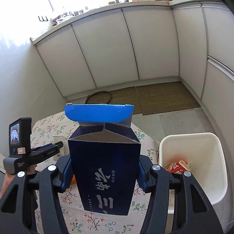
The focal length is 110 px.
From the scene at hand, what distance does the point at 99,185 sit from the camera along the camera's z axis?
88 millimetres

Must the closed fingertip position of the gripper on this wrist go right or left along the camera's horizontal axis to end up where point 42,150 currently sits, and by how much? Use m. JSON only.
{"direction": "left", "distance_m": 0.141}

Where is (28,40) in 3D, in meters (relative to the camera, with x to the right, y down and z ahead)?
(-0.744, -0.692, 0.549)

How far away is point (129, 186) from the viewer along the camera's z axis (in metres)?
0.087

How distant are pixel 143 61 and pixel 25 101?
3.216 feet

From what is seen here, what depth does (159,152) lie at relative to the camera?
0.922 feet

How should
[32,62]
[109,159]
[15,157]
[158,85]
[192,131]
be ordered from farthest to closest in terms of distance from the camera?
[158,85], [32,62], [192,131], [15,157], [109,159]

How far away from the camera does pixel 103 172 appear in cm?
8.5

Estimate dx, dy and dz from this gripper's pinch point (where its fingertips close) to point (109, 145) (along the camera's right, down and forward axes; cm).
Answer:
(0.8, -1.7, -4.6)

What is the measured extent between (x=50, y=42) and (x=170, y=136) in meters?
1.056

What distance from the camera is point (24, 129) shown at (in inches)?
6.39

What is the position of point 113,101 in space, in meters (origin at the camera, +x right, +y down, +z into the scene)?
(-0.032, -0.134, 0.950)

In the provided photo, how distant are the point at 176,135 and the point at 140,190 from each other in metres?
0.186

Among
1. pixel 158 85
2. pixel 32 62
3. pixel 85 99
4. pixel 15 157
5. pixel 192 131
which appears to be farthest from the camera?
pixel 85 99

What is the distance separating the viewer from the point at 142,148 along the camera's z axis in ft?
1.013

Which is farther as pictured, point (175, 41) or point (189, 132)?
point (175, 41)

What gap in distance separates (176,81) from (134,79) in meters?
0.437

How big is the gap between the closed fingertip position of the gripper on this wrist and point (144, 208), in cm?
19.7

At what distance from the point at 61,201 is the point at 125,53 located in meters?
0.964

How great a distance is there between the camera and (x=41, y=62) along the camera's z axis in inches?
30.01

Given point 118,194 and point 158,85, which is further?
point 158,85

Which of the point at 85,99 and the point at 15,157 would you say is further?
the point at 85,99

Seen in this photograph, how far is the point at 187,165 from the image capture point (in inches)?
14.87

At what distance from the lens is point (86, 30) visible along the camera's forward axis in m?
0.630

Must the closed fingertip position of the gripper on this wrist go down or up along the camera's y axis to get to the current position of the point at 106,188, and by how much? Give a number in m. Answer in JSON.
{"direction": "down", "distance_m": 0.028}

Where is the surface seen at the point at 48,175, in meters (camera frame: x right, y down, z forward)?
(-0.046, 0.040, 0.058)

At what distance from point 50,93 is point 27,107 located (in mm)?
317
